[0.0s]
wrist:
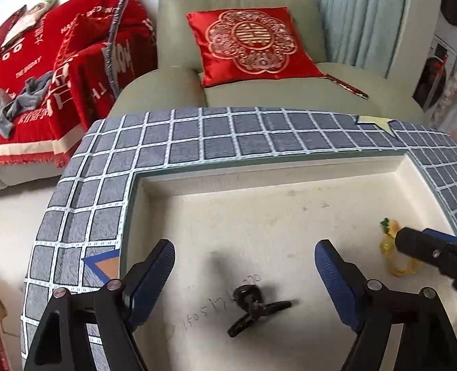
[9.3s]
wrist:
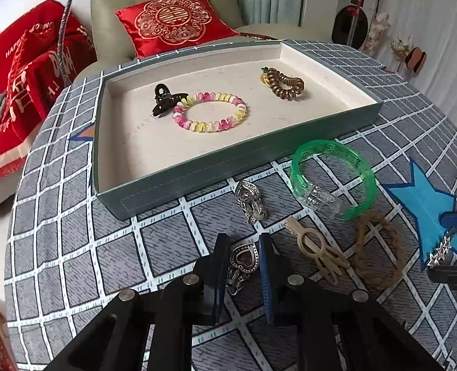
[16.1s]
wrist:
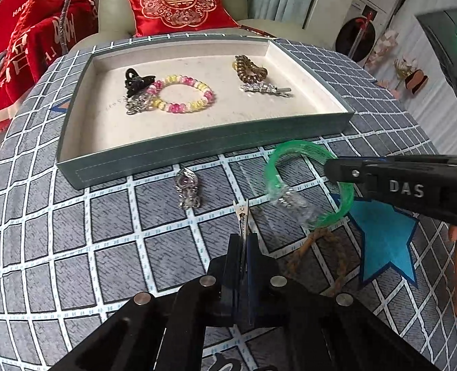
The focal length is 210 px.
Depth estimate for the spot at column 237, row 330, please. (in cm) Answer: about 10.7 centimeters
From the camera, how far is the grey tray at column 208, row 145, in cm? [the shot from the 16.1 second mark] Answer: about 16.2 centimeters
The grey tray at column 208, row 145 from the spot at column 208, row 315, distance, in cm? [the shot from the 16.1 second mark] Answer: about 12.6 centimeters
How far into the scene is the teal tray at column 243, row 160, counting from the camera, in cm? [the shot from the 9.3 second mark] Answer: about 15.0 centimeters
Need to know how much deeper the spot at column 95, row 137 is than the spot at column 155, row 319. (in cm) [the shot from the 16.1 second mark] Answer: about 10.8 centimeters
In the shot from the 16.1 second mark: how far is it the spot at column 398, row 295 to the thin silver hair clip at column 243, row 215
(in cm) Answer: about 16.4 centimeters
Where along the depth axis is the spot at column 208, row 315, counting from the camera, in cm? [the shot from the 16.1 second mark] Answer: about 6.2 centimeters
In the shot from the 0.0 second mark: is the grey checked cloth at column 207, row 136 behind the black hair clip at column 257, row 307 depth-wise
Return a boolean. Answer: true
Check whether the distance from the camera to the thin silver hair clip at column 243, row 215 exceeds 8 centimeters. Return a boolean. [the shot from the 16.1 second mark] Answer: true
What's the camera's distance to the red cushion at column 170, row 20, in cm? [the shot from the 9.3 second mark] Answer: about 60.9 centimeters
